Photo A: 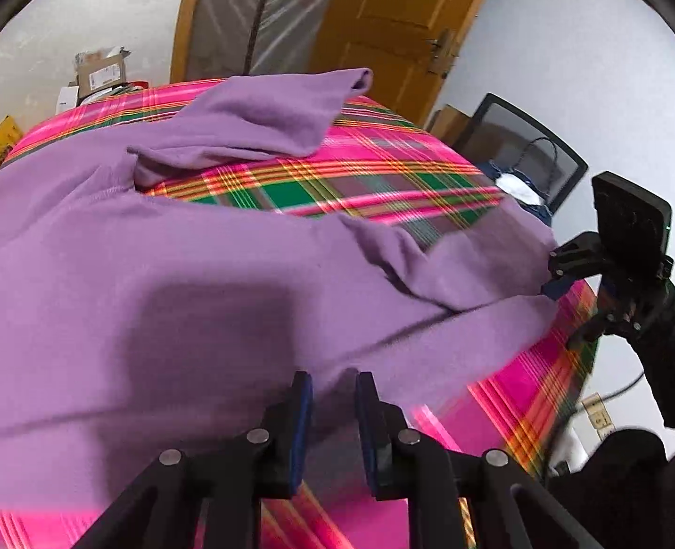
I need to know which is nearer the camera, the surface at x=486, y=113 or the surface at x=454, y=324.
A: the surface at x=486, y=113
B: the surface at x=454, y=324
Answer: B
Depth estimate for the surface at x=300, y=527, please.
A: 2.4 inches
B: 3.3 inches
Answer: B
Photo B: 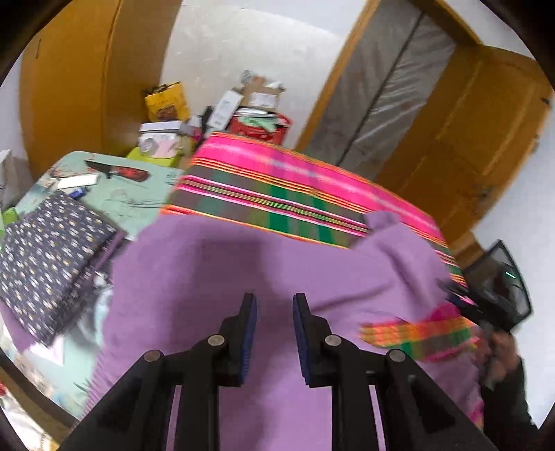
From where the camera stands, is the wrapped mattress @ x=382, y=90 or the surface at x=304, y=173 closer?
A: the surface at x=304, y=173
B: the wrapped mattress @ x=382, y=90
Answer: A
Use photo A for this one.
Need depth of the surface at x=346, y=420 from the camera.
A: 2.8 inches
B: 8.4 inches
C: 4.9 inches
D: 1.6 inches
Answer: C
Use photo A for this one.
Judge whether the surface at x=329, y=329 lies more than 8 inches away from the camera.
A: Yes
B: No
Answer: B
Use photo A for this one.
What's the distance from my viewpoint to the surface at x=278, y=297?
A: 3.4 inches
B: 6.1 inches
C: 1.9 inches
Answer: B
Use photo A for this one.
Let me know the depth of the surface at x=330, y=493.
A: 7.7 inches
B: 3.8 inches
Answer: B
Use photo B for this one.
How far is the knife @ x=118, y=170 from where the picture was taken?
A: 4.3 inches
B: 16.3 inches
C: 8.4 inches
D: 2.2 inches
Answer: B
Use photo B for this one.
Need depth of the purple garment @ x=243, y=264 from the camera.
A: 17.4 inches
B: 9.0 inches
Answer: B
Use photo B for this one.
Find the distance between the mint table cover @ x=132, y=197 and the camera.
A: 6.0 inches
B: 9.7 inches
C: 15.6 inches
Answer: C
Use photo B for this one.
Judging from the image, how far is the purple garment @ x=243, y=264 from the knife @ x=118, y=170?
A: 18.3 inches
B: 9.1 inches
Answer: A
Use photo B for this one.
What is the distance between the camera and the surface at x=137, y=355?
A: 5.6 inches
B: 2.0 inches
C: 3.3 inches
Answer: A
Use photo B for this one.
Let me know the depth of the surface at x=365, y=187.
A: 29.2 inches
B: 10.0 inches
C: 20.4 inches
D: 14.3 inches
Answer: C
